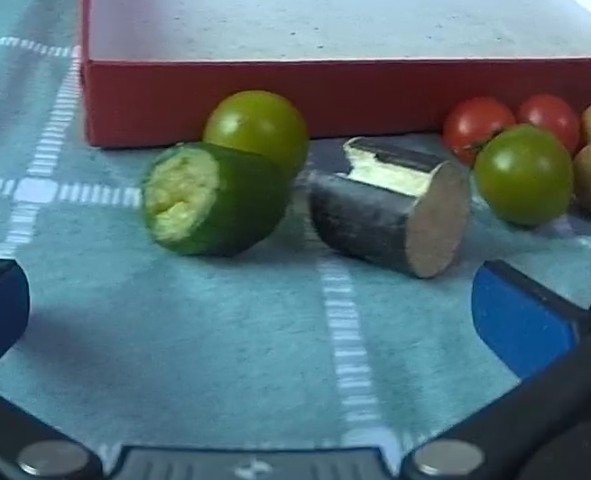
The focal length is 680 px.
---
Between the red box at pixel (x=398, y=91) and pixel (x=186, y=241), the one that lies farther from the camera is the red box at pixel (x=398, y=91).
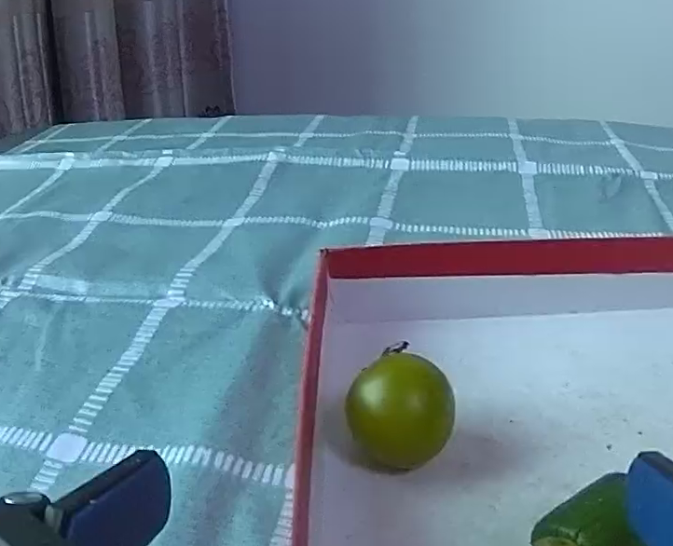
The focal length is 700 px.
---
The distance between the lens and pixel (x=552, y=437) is 8.8in.
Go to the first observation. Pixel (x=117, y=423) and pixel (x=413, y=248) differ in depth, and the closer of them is pixel (x=117, y=423).
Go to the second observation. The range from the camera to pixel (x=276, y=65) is 51.6in.
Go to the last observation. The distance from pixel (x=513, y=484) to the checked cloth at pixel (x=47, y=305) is 9.4in.
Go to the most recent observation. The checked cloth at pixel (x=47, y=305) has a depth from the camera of 12.9in.
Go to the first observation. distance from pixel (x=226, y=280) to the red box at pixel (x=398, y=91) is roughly 4.1in
